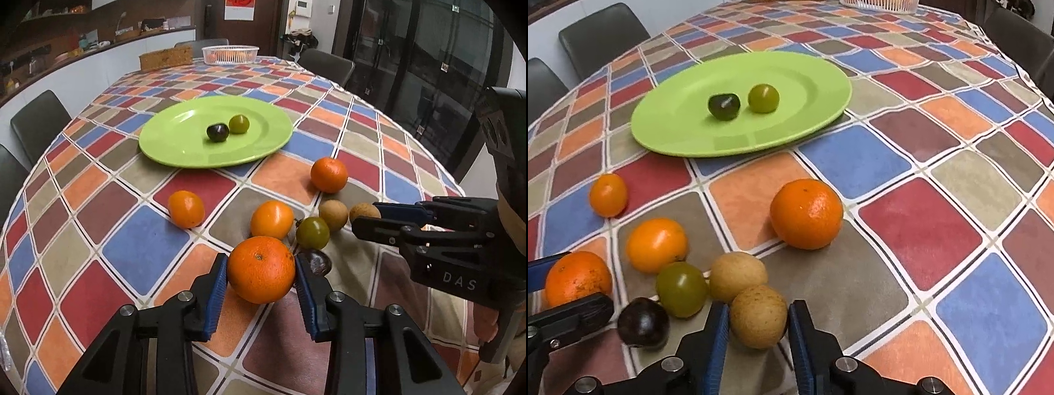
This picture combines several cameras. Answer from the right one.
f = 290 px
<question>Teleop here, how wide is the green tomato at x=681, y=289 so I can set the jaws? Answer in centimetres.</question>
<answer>about 2.8 centimetres</answer>
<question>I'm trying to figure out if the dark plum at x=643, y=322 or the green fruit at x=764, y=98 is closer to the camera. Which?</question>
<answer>the dark plum</answer>
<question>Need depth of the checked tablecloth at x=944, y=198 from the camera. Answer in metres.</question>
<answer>about 0.175 metres</answer>
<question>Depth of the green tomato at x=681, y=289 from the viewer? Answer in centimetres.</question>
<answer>about 13.8 centimetres</answer>
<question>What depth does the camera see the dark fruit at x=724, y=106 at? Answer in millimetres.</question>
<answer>about 239 millimetres</answer>
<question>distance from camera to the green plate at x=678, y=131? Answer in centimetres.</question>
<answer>about 24.8 centimetres</answer>
